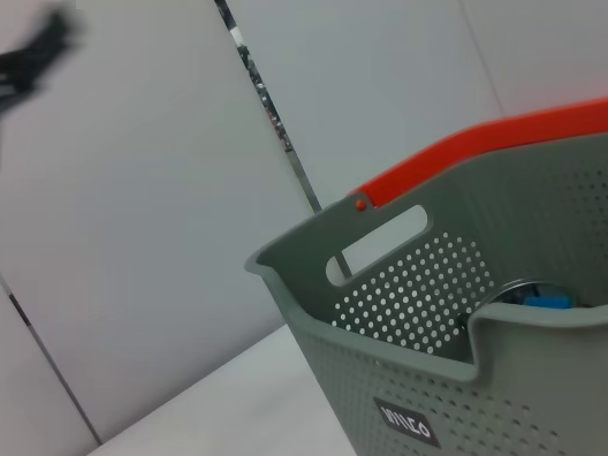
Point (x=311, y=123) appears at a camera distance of 904 millimeters.
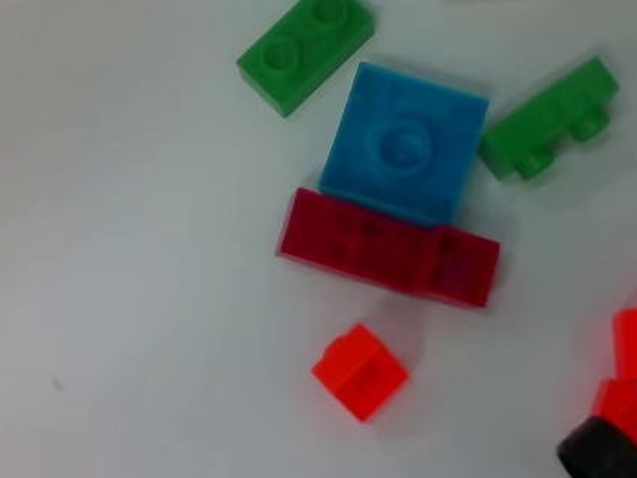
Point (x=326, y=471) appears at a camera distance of 206 millimeters.
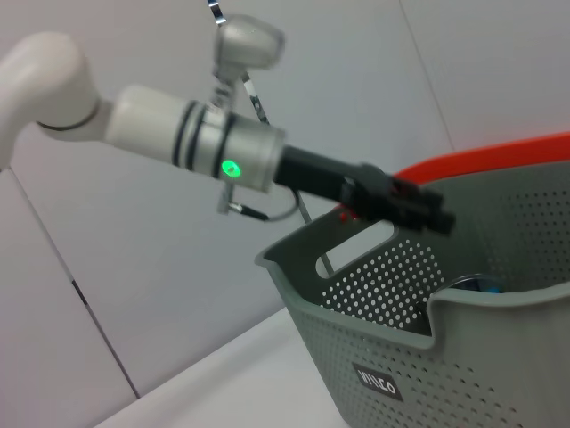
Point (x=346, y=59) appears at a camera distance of 721 millimeters.
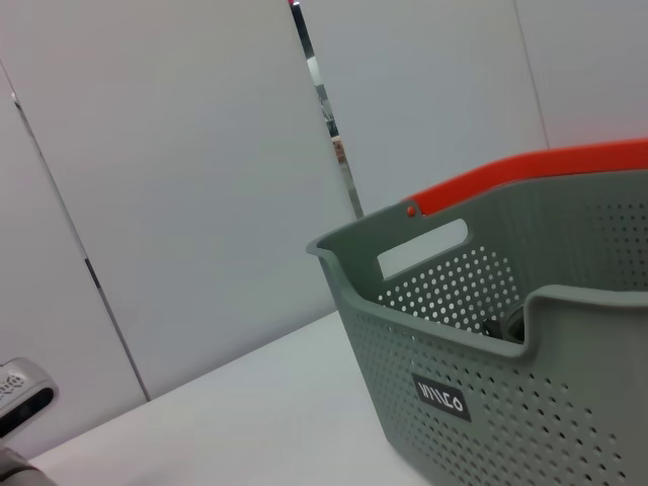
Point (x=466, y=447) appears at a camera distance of 398 millimeters.
